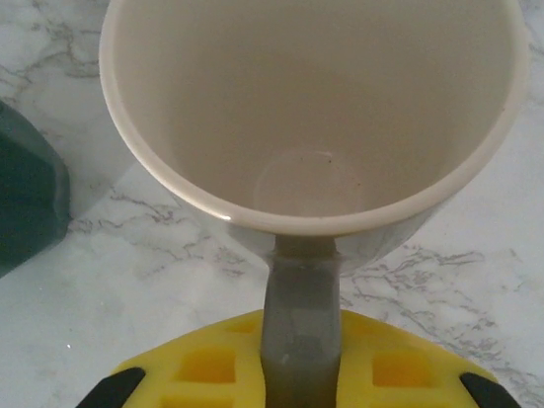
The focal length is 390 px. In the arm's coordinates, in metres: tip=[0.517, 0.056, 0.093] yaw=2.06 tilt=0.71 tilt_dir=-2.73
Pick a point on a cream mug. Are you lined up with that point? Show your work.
Cream mug: at (310, 122)
Spot straight below the gripper: (302, 330)
Error right in the image ≈ 0.004 m
Error up in the image ≈ 0.068 m
Image right, in the arm's axes = (cos(yaw), sin(yaw)) = (cos(2.06), sin(2.06)) = (-0.470, 0.883)
Image up, in the arm's axes = (-sin(yaw), cos(yaw)) = (-0.883, -0.470)
Move = error right × image right + error up × image up = 0.004 × (-0.470, 0.883) + 0.068 × (-0.883, -0.470) = (-0.062, -0.028) m
Goal = tip + move = (0.517, 0.056) + (-0.062, -0.028) = (0.455, 0.028) m
Distance to move = √((-0.062)² + (-0.028)²) = 0.068 m
Lined up (within 0.02 m)? 0.068 ≥ 0.02, so no
